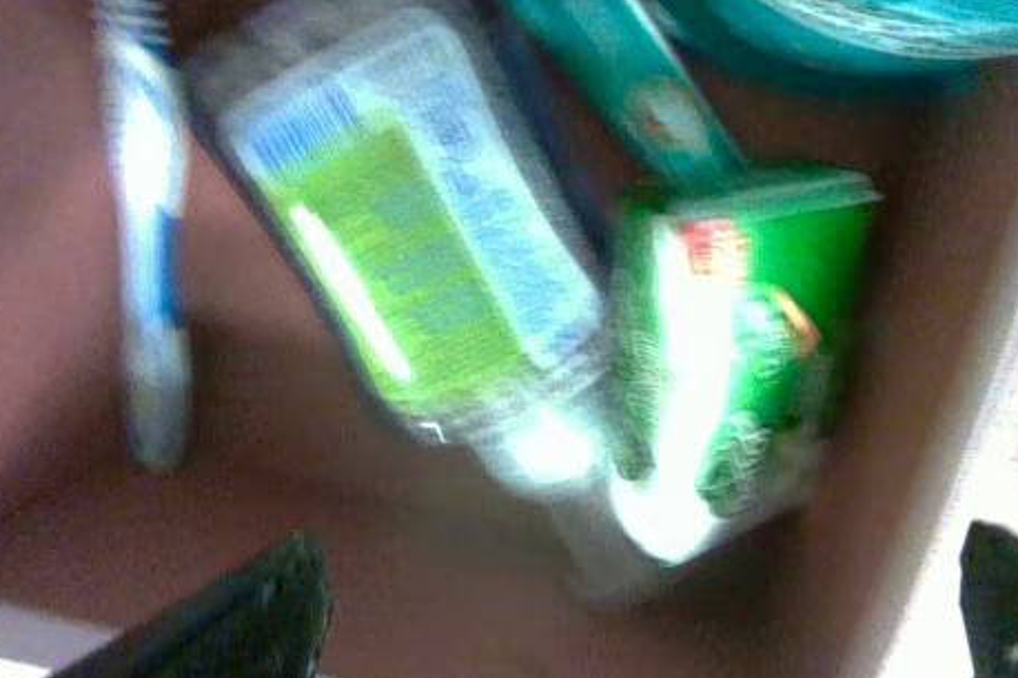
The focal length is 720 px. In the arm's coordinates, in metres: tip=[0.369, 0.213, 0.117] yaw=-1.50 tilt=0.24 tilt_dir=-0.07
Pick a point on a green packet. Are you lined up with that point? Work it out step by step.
Green packet: pixel (739, 258)
Where the gripper would land: (607, 393)
Offset right in the image ≈ 0.026 m
Offset up in the image ≈ 0.034 m
Image right, in the arm's axes = (cos(yaw), sin(yaw)) = (cos(-1.50), sin(-1.50)) = (0.071, -0.997)
Image up, in the arm's axes = (-sin(yaw), cos(yaw)) = (0.997, 0.071)
Move = offset right · image right + offset up · image up = 0.026 · (0.071, -0.997) + 0.034 · (0.997, 0.071) = (0.036, -0.024) m
Target = tip + move = (0.369, 0.213) + (0.036, -0.024) = (0.405, 0.189) m
Distance to move = √(0.036² + (-0.024)²) = 0.043 m
Lined up (within 0.02 m)? 0.043 ≥ 0.02, so no
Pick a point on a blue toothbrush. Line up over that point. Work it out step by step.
Blue toothbrush: pixel (147, 131)
Where the gripper would land: (607, 393)
Offset right in the image ≈ -0.104 m
Offset up in the image ≈ 0.061 m
Image right, in the arm's axes = (cos(yaw), sin(yaw)) = (cos(-1.50), sin(-1.50)) = (0.071, -0.997)
Image up, in the arm's axes = (-sin(yaw), cos(yaw)) = (0.997, 0.071)
Move = offset right · image right + offset up · image up = -0.104 · (0.071, -0.997) + 0.061 · (0.997, 0.071) = (0.053, 0.108) m
Target = tip + move = (0.369, 0.213) + (0.053, 0.108) = (0.422, 0.321) m
Distance to move = √(0.053² + 0.108²) = 0.120 m
Lined up already (within 0.02 m)? 0.120 ≥ 0.02, so no
